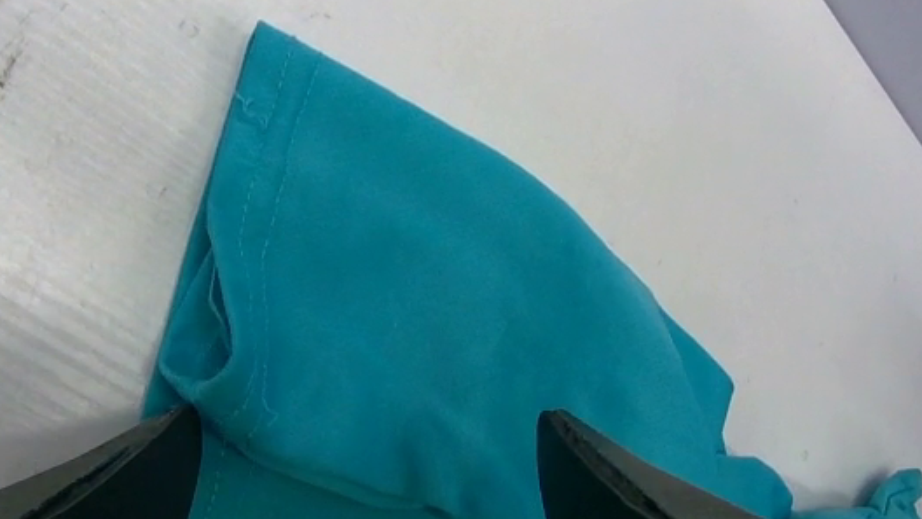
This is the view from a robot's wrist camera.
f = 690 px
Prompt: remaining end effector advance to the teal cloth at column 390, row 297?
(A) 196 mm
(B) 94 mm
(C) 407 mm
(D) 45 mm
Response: (D)

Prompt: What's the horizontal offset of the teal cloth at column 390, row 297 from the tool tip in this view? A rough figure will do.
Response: 4 mm to the right.

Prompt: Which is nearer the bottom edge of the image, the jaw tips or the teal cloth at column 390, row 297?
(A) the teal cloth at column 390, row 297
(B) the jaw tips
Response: (B)

